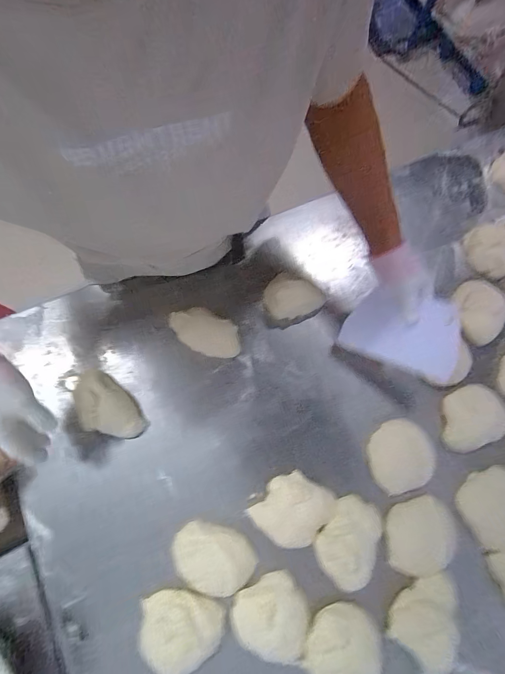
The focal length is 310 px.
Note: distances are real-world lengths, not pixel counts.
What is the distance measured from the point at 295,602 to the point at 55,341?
0.621 meters

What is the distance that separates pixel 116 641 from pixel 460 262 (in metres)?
0.950

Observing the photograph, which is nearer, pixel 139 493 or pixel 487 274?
pixel 139 493

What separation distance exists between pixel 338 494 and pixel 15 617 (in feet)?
1.786

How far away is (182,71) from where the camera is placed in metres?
0.214

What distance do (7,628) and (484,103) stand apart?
2987 millimetres

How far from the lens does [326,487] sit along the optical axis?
0.546m

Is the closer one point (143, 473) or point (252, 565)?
point (252, 565)

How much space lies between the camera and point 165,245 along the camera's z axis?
426mm

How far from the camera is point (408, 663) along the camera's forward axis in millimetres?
469

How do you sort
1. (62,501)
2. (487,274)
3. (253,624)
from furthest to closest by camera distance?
(487,274) → (62,501) → (253,624)

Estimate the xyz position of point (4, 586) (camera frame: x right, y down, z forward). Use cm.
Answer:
(-39.3, 39.5, 48.7)

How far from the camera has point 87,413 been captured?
0.529m

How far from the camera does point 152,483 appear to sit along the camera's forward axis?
0.541 m

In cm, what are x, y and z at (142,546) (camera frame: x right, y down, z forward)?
(-18.2, 34.8, 51.2)

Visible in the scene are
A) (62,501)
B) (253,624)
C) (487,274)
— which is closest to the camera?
(253,624)

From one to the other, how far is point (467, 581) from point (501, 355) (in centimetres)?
41.0

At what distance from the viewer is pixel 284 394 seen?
602 mm

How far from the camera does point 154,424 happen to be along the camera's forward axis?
0.575 meters

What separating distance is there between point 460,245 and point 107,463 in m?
0.870

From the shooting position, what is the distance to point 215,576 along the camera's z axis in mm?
475

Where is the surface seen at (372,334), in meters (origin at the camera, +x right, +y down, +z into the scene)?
(0.220, -0.005, 0.563)

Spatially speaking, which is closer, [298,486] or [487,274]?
[298,486]
